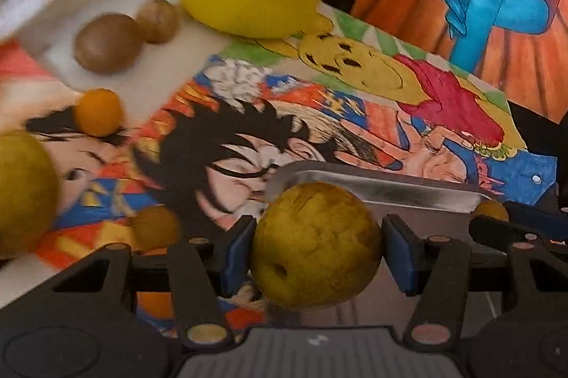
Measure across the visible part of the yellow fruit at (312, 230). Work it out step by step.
Real span ≈ 4.5 cm
Edges: (306, 183), (323, 306)
Apparent span = √((323 - 306)² + (306 - 183)²) = 124 px
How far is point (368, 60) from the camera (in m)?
0.486
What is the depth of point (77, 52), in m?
0.263
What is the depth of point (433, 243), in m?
0.105
